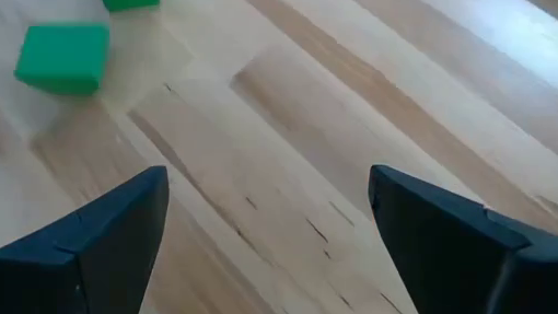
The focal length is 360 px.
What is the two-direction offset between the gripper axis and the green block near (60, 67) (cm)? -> Left by 9.1 cm; up by 2.2 cm.
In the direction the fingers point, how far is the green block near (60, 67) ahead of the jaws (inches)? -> 2.4 in.
